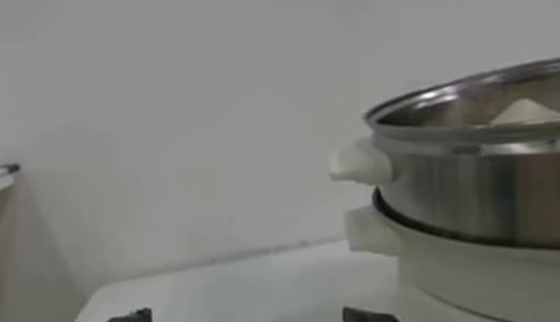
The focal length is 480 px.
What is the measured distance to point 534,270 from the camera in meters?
0.284

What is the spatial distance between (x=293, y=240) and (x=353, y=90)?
23.9 centimetres

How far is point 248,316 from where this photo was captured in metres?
0.559

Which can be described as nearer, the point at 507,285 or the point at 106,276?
the point at 507,285

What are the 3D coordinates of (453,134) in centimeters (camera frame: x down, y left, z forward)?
(-1.5, -10.0, 29.5)

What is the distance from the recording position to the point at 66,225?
709 millimetres

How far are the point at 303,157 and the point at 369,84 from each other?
0.135 metres

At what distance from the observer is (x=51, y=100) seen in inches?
26.38

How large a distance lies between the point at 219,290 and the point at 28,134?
0.367m

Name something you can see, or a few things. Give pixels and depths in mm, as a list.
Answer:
- steamer (538,180): 270 mm

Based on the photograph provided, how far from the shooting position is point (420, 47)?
693 mm

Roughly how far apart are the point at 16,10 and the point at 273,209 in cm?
46.3

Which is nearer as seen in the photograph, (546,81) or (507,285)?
(507,285)

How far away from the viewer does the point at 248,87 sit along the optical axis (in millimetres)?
688

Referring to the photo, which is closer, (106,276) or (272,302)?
(272,302)

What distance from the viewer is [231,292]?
63.2 cm

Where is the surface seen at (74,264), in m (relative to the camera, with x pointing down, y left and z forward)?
(0.166, 0.331, 0.723)

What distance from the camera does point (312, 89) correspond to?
69.5 centimetres
